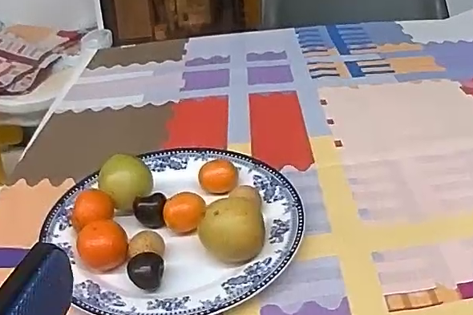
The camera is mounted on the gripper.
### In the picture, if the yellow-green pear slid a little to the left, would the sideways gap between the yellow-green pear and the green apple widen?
No

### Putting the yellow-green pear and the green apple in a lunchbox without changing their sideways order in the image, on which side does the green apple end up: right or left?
Left

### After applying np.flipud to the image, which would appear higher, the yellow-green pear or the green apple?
The yellow-green pear

